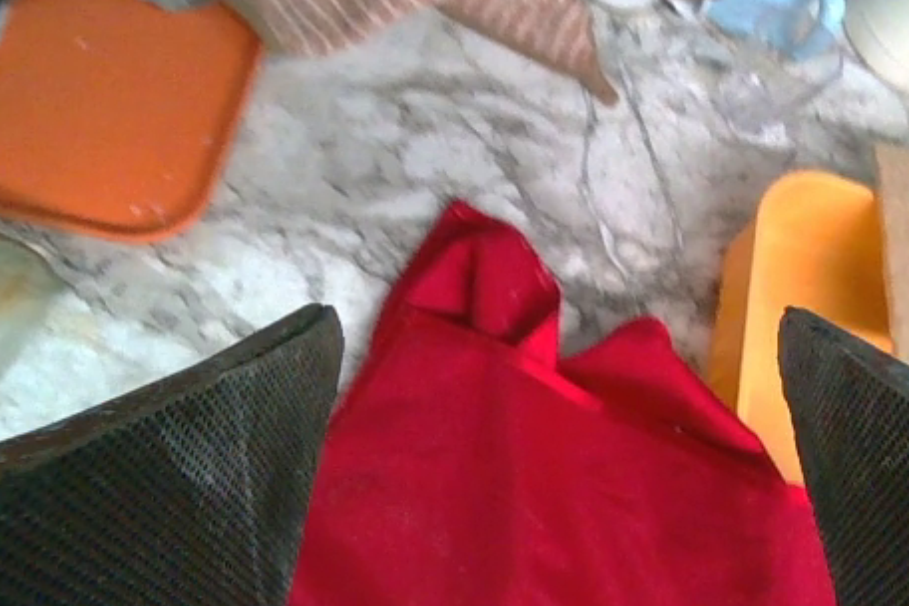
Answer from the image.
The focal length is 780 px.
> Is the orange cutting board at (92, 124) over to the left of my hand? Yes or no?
Yes.
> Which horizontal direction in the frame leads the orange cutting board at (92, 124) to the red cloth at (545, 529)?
right
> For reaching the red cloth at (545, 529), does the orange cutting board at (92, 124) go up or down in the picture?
down
